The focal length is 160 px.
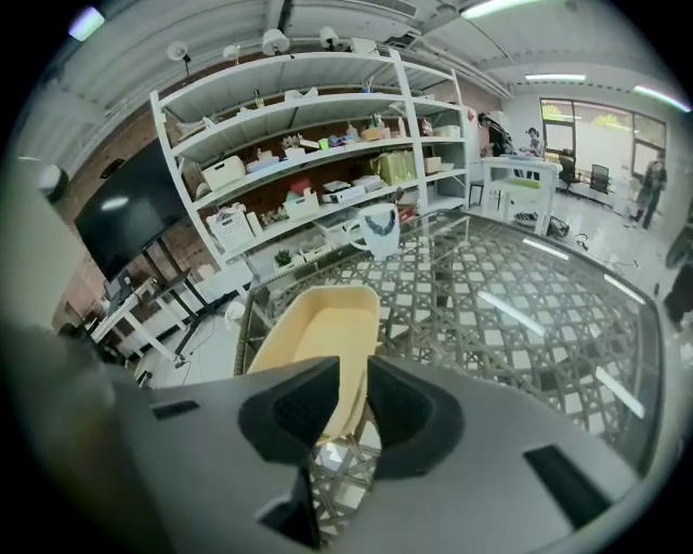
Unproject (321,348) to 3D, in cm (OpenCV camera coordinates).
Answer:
(-4.0, 9.3, 19.6)

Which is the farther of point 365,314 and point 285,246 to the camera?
point 285,246

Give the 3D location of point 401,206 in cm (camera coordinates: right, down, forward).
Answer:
(61.8, -88.1, 193.1)

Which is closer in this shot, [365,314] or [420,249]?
[365,314]

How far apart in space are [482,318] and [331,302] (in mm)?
209

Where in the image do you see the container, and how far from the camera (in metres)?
(315, 335), 0.212 metres

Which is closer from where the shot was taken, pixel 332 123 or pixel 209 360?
pixel 209 360

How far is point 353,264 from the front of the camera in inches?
14.15

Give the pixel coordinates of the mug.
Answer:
[377, 232]

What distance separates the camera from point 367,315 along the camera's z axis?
0.216 metres

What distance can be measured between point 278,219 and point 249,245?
0.415 meters

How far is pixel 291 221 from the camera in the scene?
116.7 cm

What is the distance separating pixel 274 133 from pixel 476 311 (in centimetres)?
197.0

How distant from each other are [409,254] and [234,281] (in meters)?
1.313

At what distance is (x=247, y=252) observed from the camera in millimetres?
1626

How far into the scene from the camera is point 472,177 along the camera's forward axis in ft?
6.298

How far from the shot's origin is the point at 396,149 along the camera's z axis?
4.781 ft

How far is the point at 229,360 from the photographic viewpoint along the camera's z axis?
1.019 meters

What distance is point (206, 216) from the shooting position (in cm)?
127.1
